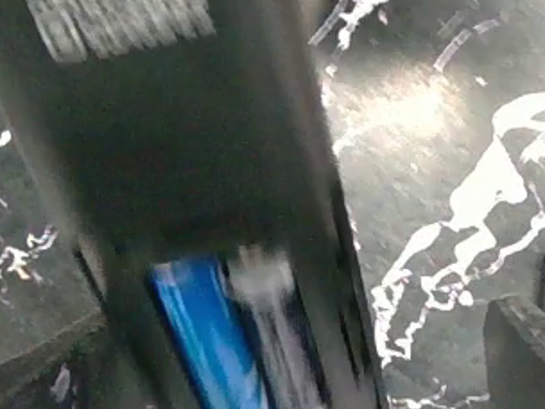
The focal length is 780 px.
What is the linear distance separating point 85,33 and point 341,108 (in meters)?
0.148

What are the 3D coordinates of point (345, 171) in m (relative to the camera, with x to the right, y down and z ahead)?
(0.023, -0.010, 0.241)

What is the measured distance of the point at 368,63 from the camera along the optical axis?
223mm

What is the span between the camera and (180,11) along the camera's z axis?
3.48 inches

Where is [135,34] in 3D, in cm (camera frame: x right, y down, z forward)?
(-1.5, -1.9, 9.0)

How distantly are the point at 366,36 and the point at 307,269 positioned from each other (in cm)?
12.3

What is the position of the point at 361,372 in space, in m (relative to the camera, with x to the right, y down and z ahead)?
(0.015, 0.028, 0.127)

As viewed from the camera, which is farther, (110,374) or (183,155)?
(110,374)

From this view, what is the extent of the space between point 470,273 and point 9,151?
0.156m

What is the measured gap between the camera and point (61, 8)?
88 mm

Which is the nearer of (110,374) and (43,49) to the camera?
(43,49)

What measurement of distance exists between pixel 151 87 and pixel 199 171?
13mm

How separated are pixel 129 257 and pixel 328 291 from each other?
2.9 cm

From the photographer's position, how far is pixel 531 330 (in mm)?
114

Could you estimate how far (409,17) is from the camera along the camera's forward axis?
214 mm

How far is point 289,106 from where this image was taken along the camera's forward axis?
98 mm

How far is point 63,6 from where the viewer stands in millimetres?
88

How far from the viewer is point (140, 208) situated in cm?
10.5

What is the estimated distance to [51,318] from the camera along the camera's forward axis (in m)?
0.299

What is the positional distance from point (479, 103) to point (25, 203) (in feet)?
0.510

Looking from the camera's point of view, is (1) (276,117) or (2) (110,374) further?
(2) (110,374)
